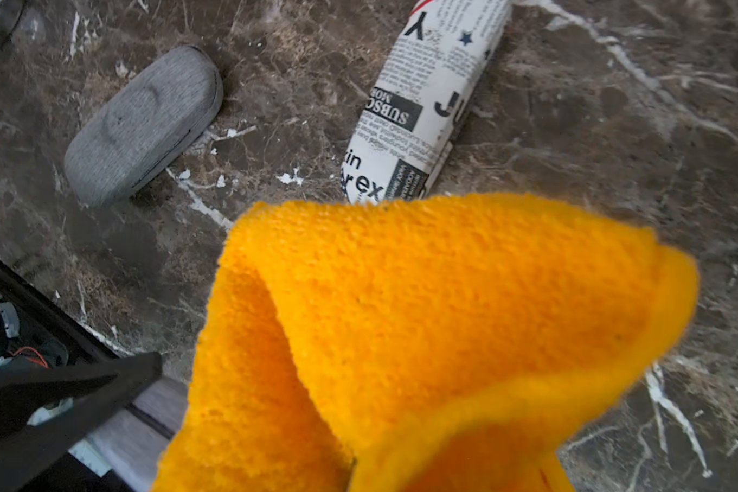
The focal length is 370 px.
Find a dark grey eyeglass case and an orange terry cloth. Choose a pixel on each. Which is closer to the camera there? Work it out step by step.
Dark grey eyeglass case: pixel (141, 130), depth ≈ 29.1 cm
Orange terry cloth: pixel (419, 338), depth ≈ 7.0 cm
Compare the depths: 7.0 < 29.1
Closer to the camera: orange terry cloth
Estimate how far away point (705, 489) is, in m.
0.221
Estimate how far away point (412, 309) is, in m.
0.071
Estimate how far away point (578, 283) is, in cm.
6.9
